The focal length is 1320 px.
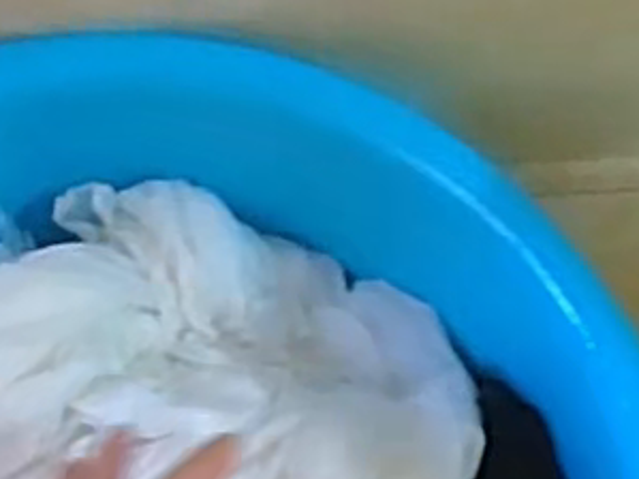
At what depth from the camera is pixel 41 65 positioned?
23.39 inches

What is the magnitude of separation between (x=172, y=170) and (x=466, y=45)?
0.507 feet

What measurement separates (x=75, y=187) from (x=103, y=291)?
70mm

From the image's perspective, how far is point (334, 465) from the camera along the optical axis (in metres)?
0.55

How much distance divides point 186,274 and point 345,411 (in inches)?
4.00

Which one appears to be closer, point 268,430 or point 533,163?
point 268,430

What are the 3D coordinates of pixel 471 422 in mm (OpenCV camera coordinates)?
(65, 79, 564)

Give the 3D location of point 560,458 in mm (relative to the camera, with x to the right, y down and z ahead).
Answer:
(108, 98, 586)

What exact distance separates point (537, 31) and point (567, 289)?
0.396ft

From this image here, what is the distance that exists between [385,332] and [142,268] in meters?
0.13

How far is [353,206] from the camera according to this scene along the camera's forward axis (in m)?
0.63

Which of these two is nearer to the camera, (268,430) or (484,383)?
(268,430)

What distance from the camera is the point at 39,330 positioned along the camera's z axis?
0.56 meters

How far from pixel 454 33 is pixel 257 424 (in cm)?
19.1

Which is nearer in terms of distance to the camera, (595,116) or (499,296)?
(499,296)

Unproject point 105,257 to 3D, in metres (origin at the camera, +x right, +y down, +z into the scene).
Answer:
(-0.097, 0.008, 0.596)

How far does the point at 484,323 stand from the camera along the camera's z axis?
2.015 feet

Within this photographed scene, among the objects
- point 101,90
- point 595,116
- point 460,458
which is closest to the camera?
point 460,458

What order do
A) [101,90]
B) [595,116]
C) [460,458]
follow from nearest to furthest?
1. [460,458]
2. [101,90]
3. [595,116]

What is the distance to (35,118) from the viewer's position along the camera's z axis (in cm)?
61.5

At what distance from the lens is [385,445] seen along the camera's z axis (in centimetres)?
56.0

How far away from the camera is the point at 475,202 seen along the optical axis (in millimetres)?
565

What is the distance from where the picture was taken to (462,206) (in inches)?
22.65
